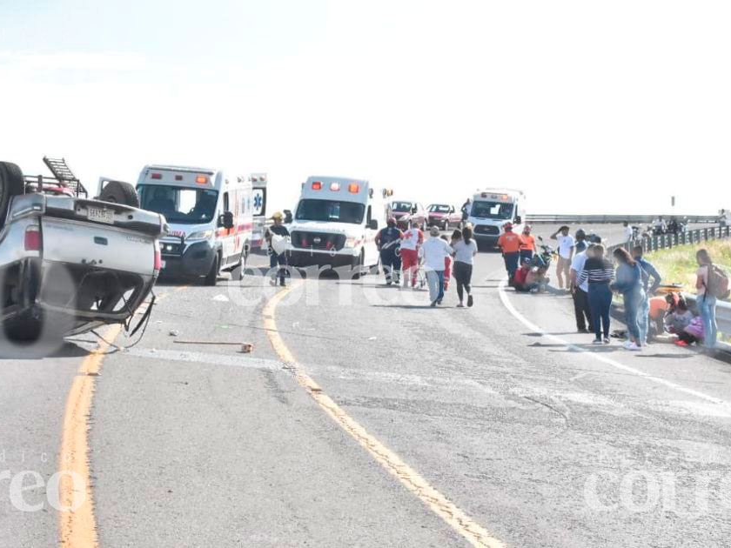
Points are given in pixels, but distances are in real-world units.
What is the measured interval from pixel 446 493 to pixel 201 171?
19241mm

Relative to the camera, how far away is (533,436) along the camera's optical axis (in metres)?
9.42

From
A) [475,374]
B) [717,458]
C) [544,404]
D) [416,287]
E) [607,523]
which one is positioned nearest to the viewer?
[607,523]

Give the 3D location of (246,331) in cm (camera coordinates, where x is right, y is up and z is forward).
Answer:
(-170, -83, 1662)

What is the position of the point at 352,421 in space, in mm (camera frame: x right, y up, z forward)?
(-105, -1225, 9673)

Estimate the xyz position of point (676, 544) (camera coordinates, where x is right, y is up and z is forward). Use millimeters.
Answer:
(1687, -1466, 6369)

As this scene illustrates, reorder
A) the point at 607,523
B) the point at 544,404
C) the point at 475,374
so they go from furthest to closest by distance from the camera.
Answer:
1. the point at 475,374
2. the point at 544,404
3. the point at 607,523

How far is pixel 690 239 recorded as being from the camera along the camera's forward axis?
66.7 m

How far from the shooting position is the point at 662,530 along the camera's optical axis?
6659 mm

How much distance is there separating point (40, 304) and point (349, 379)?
345 cm

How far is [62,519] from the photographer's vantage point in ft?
20.2

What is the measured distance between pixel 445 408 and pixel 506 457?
2.20 meters

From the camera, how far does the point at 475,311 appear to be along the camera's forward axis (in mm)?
22693

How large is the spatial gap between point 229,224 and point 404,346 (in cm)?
1057

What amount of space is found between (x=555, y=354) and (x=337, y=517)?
980cm

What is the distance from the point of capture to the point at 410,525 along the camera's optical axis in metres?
6.43

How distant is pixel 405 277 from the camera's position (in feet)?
92.8

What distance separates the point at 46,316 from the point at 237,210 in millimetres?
14735

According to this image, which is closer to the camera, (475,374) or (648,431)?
(648,431)

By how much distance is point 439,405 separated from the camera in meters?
10.8

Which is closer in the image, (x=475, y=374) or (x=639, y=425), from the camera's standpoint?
(x=639, y=425)

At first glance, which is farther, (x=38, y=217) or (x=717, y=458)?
(x=38, y=217)

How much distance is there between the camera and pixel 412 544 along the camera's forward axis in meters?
6.07
